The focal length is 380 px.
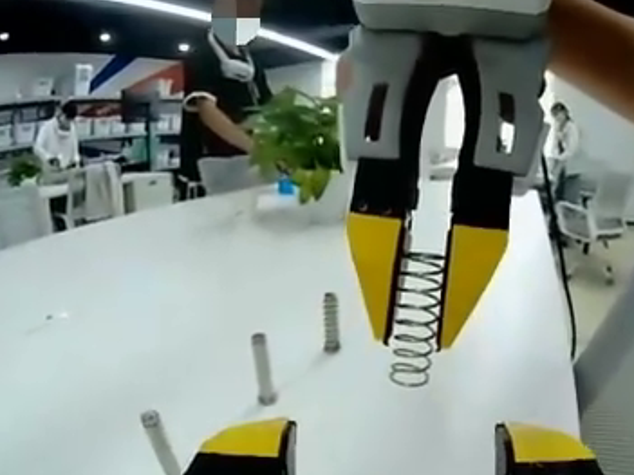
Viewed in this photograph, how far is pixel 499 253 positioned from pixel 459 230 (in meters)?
0.017

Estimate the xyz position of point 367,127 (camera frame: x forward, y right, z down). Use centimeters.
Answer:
(14.5, 1.9, -4.3)

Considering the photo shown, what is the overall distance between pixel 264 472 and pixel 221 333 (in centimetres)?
33.3

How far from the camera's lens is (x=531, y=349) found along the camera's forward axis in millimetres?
323

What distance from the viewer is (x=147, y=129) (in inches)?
159.30

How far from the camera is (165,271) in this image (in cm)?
59.9

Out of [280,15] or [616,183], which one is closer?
[616,183]

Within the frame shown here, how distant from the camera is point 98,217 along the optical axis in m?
2.466

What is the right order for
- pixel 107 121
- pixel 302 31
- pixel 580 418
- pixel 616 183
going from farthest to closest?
pixel 302 31
pixel 107 121
pixel 616 183
pixel 580 418

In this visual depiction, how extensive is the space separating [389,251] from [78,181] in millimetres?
2911

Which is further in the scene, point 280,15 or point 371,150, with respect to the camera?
point 280,15

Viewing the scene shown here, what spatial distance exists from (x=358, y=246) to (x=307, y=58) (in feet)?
19.534

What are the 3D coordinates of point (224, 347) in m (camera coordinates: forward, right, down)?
(0.365, -0.095, 0.107)

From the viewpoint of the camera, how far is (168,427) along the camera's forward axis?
0.248m

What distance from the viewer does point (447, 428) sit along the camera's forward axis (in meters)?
0.234

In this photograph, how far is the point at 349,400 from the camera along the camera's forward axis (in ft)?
0.917

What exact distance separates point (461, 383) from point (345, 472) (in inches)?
5.23

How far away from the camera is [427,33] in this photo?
0.142 m

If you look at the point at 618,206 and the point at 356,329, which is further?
the point at 618,206

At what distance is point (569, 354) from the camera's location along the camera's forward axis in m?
0.302

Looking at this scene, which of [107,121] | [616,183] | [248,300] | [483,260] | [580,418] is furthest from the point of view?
[107,121]

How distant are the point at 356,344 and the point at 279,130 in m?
0.579

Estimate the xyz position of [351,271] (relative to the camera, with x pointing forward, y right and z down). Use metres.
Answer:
(0.581, 0.052, 0.052)
